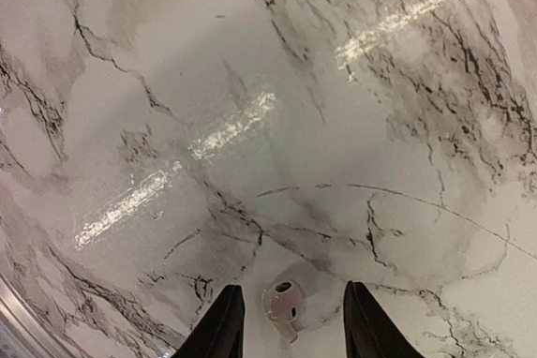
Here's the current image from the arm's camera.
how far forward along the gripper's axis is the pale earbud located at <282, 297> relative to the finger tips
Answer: about 8 millimetres
